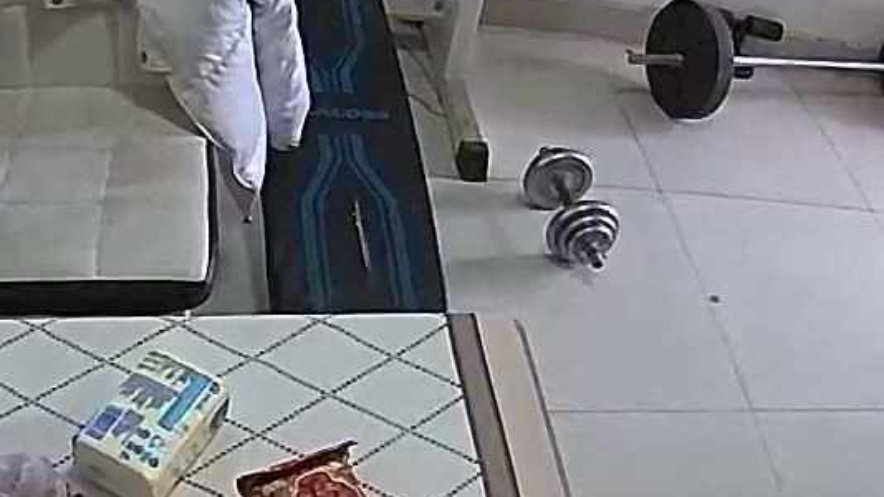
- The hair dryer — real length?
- I don't see the hair dryer anywhere in the frame.
